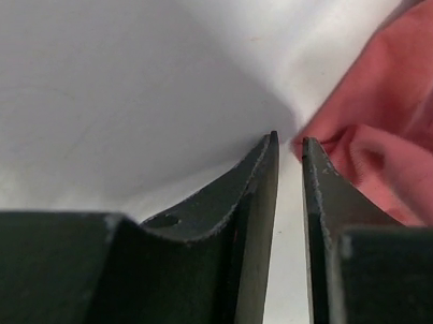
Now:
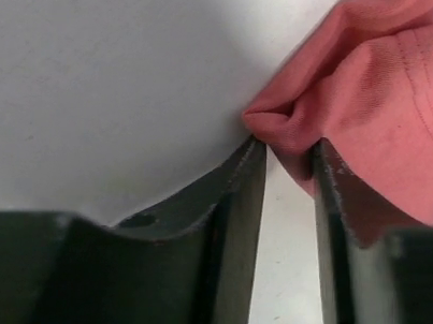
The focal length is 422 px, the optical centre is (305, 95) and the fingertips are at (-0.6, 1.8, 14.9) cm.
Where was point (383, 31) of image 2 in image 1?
[421, 50]
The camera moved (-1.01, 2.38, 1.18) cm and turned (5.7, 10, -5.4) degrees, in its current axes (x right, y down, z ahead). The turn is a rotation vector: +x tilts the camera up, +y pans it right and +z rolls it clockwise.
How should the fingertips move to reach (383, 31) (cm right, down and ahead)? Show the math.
In image 1: (421, 50)
Lens distortion: small
Without the rotation = (421, 50) rotated by (-5.7, -10, 5.4) degrees = (346, 100)
Shift in y = 100 − 31 = 69 px
Pixels from centre = 100 − 95 = 5 px
Depth = (focal length × move down − pixels from centre × move ahead) / shift = (422 × 2.38 − 5 × 1.18) / 69 = (1004.36 − 5.9) / 69 = 998.46 / 69 = 14.5 cm
Right of the camera = (x − centre x) × depth / focal length = (383 − 305) × 14.5 / 422 = 2.7 cm
Down from the camera = (y − centre y) × depth / focal length = (31 − 95) × 14.5 / 422 = -2.2 cm
From the fingertips = (right, down, depth) − fingertips = (2.7, -2.2, 14.5) − (-0.6, 1.8, 14.9) = (3.3, -4.0, -0.4) cm
Between the fingers? no
